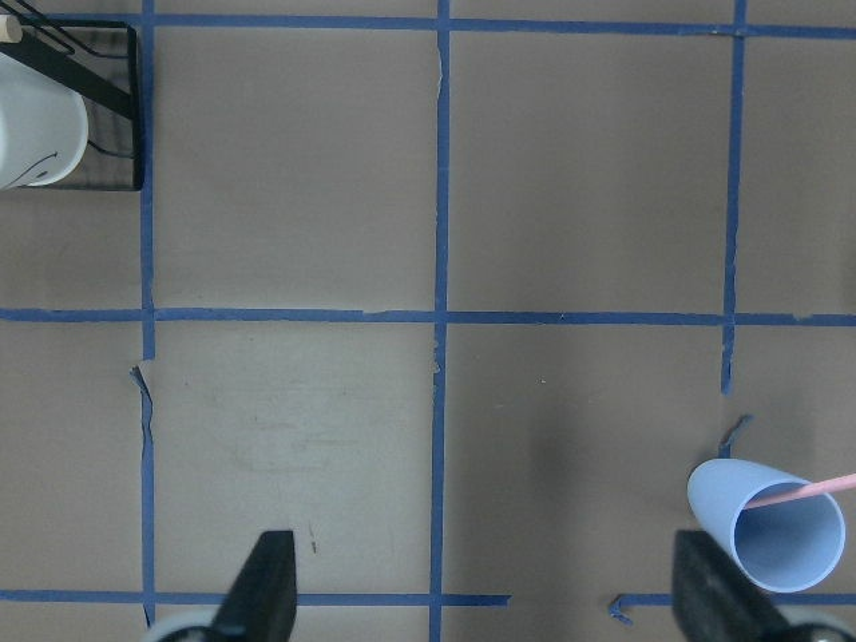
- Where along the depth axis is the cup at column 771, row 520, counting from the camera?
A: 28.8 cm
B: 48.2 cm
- B
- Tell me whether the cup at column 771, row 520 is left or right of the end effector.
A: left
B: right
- B
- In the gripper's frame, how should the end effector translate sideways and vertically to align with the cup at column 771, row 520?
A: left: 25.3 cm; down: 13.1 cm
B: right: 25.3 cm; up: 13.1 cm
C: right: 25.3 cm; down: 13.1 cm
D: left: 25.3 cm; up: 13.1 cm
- C
